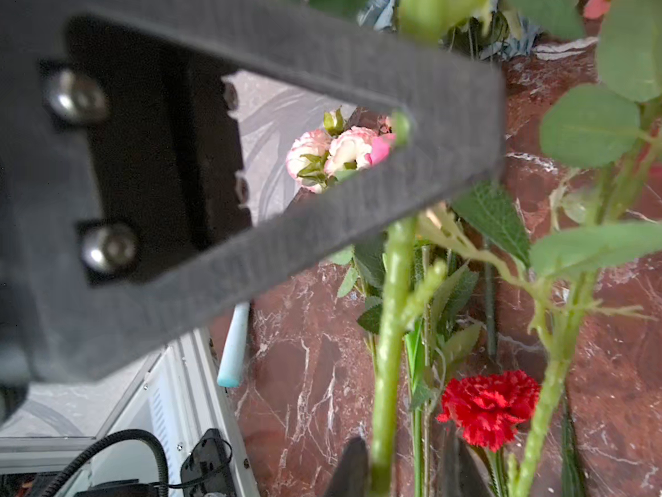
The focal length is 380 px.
The nearer to the camera, of the point at x=277, y=430 and the point at x=385, y=226, is the point at x=385, y=226.
The 3D distance between the point at x=405, y=19 and the point at x=315, y=231 comes to 40 millimeters.
The camera sees the point at x=315, y=231 at a depth of 65 millimeters.
The straight-line distance between the point at x=337, y=445 and the point at x=385, y=226 is 359 millimeters.
Of the point at x=634, y=327 and the point at x=337, y=445, the camera is closer to the point at x=634, y=327.
The estimated depth of the point at x=405, y=19 from the camera is 67 millimeters.
In camera coordinates, the point at x=392, y=283 has a depth of 84 millimeters.
A string stretched from the point at x=392, y=283 to the point at x=634, y=327 would measure 243 millimeters.
